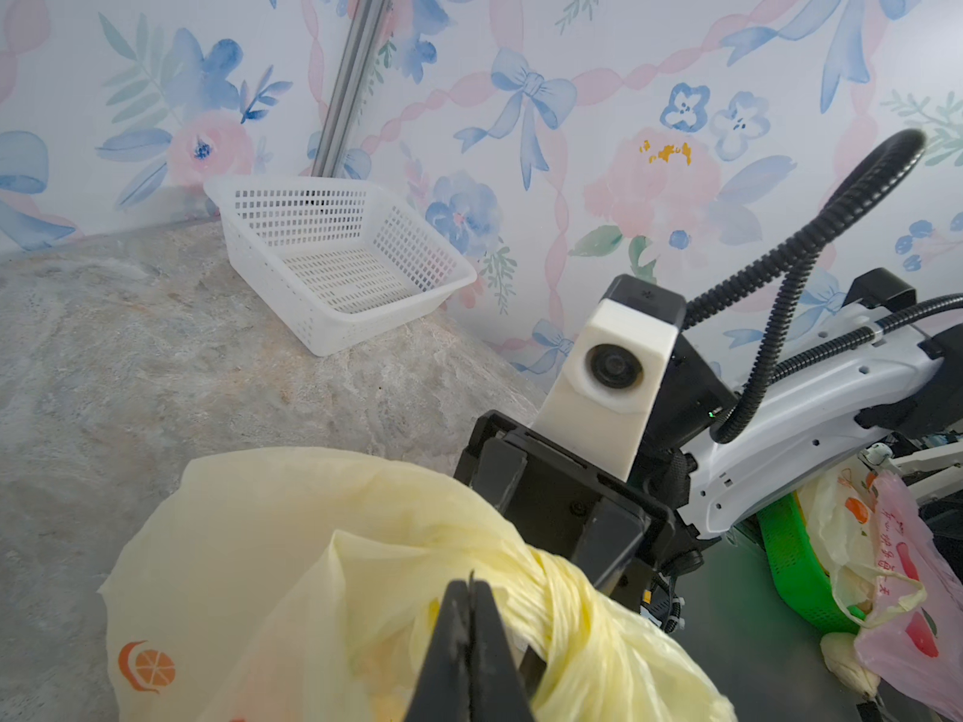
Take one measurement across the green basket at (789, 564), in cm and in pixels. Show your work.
Real size ≈ 9.0 cm
Edges: (774, 585), (820, 563)
Size in pixels = sqrt((820 - 774)^2 + (585 - 563)^2) = 51 px
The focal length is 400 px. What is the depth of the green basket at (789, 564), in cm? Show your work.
Distance from the camera = focal length * real size / size in pixels = 400 * 9.0 / 51 = 70.6 cm
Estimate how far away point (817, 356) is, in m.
0.30
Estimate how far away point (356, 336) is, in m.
0.55
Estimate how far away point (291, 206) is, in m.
0.62
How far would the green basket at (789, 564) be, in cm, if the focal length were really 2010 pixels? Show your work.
Distance from the camera = focal length * real size / size in pixels = 2010 * 9.0 / 51 = 354.7 cm
